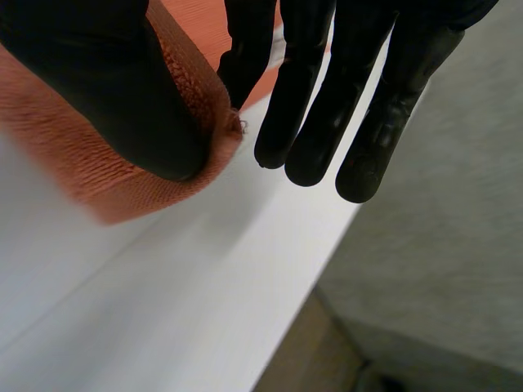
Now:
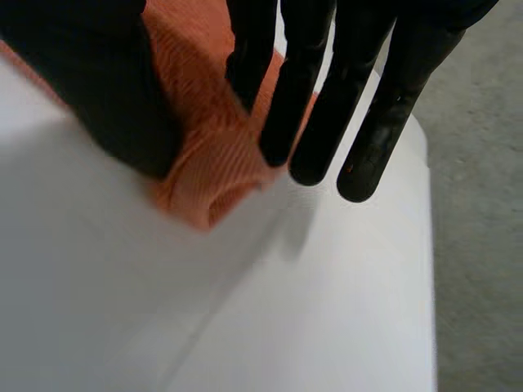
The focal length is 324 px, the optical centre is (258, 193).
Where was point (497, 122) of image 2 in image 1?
[494, 83]
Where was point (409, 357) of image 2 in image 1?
[333, 216]
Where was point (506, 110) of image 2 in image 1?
[505, 73]
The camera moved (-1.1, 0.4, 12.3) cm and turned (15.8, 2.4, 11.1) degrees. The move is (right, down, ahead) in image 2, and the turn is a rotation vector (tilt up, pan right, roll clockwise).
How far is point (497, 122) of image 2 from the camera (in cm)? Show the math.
In image 1: (494, 83)
Lens distortion: small
Corrected for the turn = (494, 83) rotated by (-15.8, -2.4, -11.1) degrees = (444, 140)
Disparity in x = 444 - 497 = -53 px
Pixels from centre = 444 - 258 = 186 px
Depth = (focal length * move right - pixels from centre * move ahead) / disparity = (324 * (-1.1) - 186 * 12.3) / (-53) = (-356.4 - 2287.8) / (-53) = -2644.2 / (-53) = 49.9 cm
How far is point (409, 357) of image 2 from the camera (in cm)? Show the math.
In image 1: (333, 216)
Lens distortion: small
Corrected for the turn = (333, 216) rotated by (-15.8, -2.4, -11.1) degrees = (335, 294)
Disparity in x = 335 - 409 = -74 px
Pixels from centre = 335 - 258 = 77 px
Depth = (focal length * move right - pixels from centre * move ahead) / disparity = (324 * (-1.1) - 77 * 12.3) / (-74) = (-356.4 - 947.1) / (-74) = -1303.5 / (-74) = 17.6 cm
